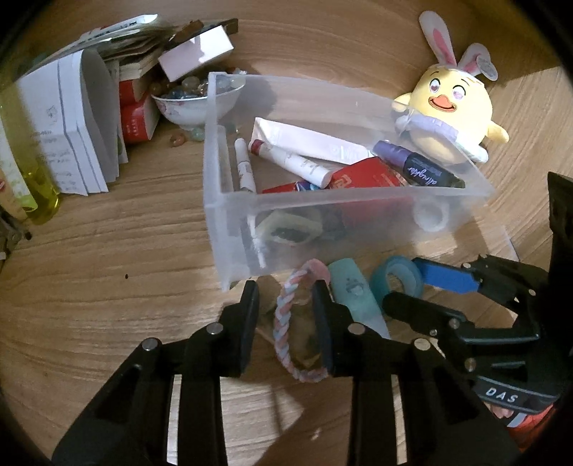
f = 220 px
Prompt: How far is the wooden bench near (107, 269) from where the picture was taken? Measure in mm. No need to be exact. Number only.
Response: 114

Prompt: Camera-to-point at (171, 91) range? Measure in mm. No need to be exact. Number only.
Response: 161

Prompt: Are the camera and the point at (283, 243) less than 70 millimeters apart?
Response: no

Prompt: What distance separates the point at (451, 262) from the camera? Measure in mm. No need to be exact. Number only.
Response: 175

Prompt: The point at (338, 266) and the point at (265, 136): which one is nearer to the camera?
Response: point at (338, 266)

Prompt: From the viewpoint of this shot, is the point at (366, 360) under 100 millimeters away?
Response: yes

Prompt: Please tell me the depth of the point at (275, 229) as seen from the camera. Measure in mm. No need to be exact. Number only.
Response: 87

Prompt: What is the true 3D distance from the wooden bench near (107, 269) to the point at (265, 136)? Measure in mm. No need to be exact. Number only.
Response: 179

